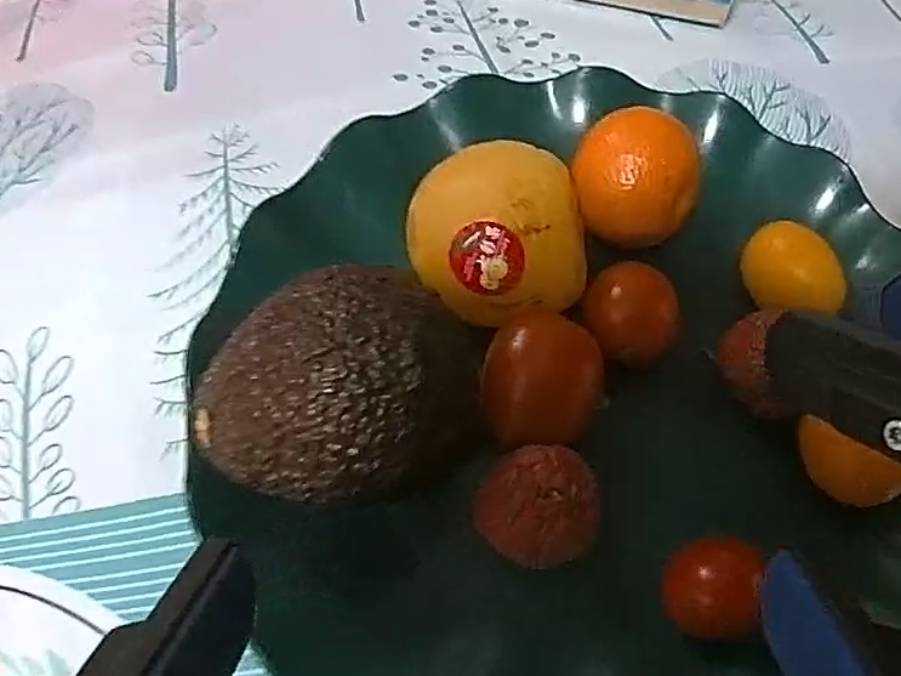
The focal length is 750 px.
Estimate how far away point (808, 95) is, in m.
0.298
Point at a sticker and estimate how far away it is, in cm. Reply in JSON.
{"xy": [488, 257], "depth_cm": 19.0}
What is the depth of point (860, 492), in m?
0.185
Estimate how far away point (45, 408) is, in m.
0.211
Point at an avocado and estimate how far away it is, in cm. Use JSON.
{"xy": [338, 393], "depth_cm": 15.6}
